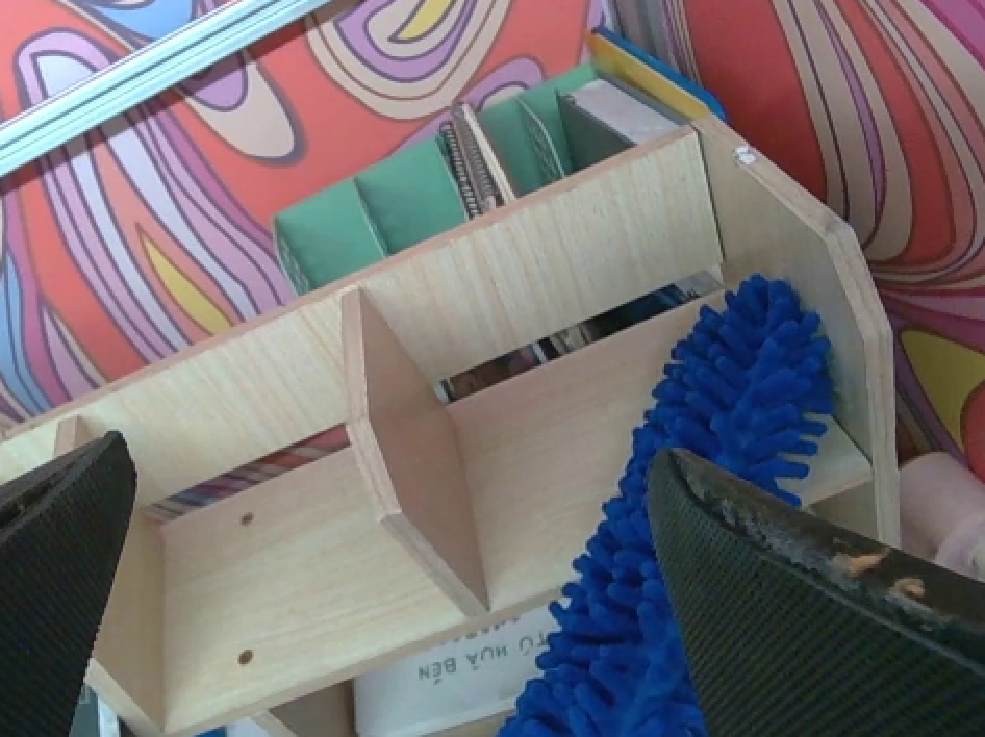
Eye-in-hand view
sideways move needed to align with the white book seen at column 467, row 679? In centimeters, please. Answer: The TCP must translate sideways to align with the white book seen at column 467, row 679, by 4.3 cm to the right.
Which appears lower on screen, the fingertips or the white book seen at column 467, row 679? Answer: In the picture, the white book seen at column 467, row 679 appears lower than the fingertips.
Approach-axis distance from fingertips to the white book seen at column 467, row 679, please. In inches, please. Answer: Ignoring sideways offset, the white book seen at column 467, row 679 is ahead of the fingertips along the gripper's pointing direction by 3.5 in.
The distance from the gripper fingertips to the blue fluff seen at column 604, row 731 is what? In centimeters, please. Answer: The gap from the gripper tips to the blue fluff seen at column 604, row 731 is around 19.8 cm.
